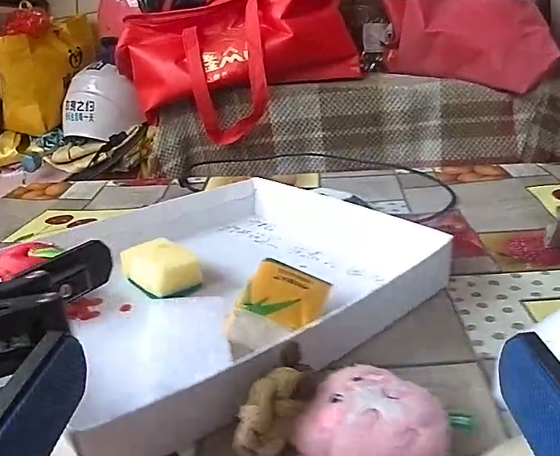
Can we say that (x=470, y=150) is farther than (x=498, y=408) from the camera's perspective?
Yes

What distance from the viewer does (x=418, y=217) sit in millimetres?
532

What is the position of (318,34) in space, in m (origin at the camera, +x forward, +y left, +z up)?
(0.753, -0.061, 0.309)

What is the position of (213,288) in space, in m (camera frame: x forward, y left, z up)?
(0.392, 0.053, -0.049)

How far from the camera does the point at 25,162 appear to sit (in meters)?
0.854

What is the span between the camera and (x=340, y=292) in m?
0.375

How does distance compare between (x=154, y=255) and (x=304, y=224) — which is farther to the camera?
(x=304, y=224)

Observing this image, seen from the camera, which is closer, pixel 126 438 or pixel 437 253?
pixel 126 438

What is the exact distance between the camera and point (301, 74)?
78.2cm

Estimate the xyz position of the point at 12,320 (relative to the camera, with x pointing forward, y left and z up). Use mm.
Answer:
(133, 81, -29)

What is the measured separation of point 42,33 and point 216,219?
0.708 meters

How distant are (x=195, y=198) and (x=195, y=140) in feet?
1.190

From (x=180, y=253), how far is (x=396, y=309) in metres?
0.170

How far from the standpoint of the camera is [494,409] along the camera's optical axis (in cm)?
24.4

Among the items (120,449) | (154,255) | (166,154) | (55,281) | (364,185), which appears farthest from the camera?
(166,154)

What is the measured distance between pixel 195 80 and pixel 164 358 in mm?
559

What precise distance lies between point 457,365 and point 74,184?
0.636 m

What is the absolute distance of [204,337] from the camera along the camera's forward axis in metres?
0.320

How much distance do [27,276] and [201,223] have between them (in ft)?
1.122

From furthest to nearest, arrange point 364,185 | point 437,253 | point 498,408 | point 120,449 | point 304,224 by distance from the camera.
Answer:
1. point 364,185
2. point 304,224
3. point 437,253
4. point 498,408
5. point 120,449

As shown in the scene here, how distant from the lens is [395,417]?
7.74 inches

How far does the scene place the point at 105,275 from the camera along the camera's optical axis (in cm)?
18.8

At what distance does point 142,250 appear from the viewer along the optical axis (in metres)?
0.388
